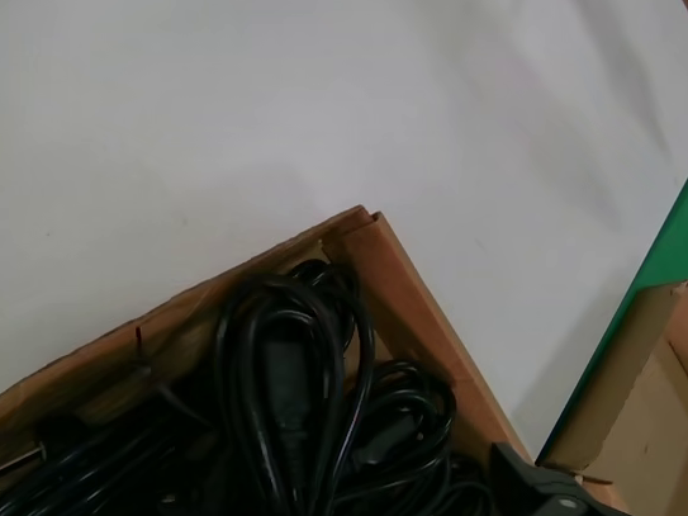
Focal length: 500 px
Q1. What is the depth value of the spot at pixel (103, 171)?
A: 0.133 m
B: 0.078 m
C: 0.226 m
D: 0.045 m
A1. C

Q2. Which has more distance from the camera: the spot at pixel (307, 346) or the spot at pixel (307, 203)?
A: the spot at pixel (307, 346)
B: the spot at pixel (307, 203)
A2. B

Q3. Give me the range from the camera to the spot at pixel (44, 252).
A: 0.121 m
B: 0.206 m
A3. B

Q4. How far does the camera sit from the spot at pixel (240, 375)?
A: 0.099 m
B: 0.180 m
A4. B

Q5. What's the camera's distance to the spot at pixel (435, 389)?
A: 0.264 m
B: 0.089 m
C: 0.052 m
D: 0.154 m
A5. A

